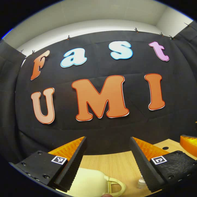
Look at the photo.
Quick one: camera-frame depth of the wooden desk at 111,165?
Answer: 45.5 centimetres
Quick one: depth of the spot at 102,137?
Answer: 57.3 centimetres
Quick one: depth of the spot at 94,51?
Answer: 58.5 centimetres
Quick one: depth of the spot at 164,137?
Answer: 53.8 centimetres
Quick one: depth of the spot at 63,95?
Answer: 59.5 centimetres
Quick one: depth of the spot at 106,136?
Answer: 57.0 centimetres
